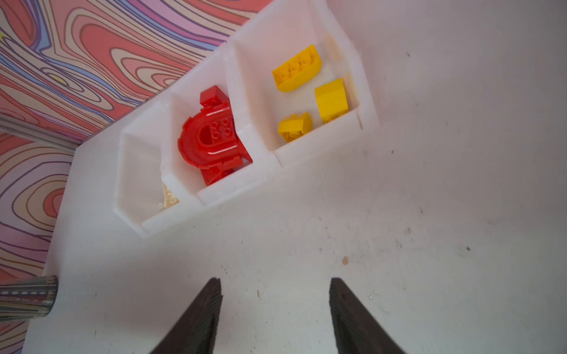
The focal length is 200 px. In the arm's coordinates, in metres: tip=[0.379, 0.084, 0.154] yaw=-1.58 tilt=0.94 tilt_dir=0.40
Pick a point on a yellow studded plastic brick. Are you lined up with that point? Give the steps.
Yellow studded plastic brick: at (300, 69)
Going straight down, the gripper lands at: (332, 272)
Gap right in the image ~ -0.009 m
Gap up in the image ~ 0.236 m
Image right, in the arm's axes = (cos(yaw), sin(yaw)) = (cos(-1.58), sin(-1.58)) = (-0.009, -1.000)
Image up, in the arm's axes = (-sin(yaw), cos(yaw)) = (1.000, -0.009)
Move = gap right * image right + gap up * image up = -0.009 * (-0.009, -1.000) + 0.236 * (1.000, -0.009) = (0.236, 0.007) m
Target = tip + move = (0.379, 0.084) + (0.236, 0.007) = (0.615, 0.091) m
Distance to move = sqrt(0.236**2 + 0.007**2) = 0.236 m
Lined up (within 0.02 m)? 0.236 >= 0.02, so no
